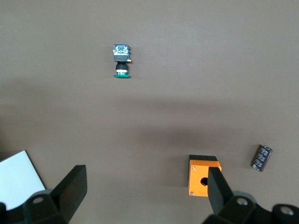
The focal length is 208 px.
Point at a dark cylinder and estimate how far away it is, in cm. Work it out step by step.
Pixel: (261, 158)
Edges: (255, 169), (266, 146)
Span in the image = sqrt((266 - 255)^2 + (169 - 146)^2) = 25 px
Actual span: about 6.5 cm
Distance = focal length * actual span / span in the image = 208 * 6.5 / 25 = 54.1 cm
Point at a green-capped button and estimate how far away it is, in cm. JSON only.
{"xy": [121, 62], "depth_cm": 49.9}
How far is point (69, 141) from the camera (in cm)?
56.0
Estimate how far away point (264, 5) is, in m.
0.485
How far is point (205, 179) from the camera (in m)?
0.506
